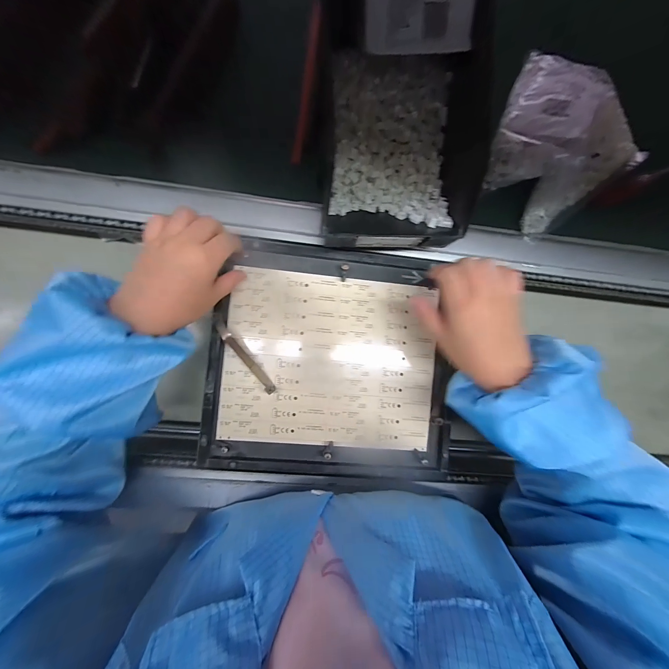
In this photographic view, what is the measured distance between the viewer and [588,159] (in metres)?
0.347

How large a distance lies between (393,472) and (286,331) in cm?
22.1

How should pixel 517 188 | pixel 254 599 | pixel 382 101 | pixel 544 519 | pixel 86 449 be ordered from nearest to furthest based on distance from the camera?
pixel 254 599 → pixel 86 449 → pixel 544 519 → pixel 382 101 → pixel 517 188

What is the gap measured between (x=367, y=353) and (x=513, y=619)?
0.807 ft

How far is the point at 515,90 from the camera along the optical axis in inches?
14.00

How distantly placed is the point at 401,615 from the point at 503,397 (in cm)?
17.2

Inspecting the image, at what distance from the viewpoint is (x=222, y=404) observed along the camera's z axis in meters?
0.338

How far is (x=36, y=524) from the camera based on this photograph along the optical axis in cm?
21.0

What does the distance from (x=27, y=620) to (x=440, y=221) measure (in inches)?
17.72

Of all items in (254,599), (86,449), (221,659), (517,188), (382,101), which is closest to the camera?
(221,659)

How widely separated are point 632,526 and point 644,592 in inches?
2.12

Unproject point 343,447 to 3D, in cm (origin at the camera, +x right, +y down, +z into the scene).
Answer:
(1.1, 14.0, 34.8)

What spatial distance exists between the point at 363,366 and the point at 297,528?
18.4cm

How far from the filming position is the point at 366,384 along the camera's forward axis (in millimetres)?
354

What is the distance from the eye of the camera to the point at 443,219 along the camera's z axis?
308mm

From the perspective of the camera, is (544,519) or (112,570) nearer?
(112,570)

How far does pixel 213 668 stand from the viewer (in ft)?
0.509

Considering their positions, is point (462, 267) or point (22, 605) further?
point (462, 267)

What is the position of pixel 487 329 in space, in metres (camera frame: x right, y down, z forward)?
(0.144, -0.004, 0.264)

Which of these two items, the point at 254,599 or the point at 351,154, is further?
the point at 351,154

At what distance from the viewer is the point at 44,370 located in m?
0.206

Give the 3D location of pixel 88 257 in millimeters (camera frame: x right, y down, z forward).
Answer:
(-474, -149, 541)

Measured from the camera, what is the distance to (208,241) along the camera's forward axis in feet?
0.880
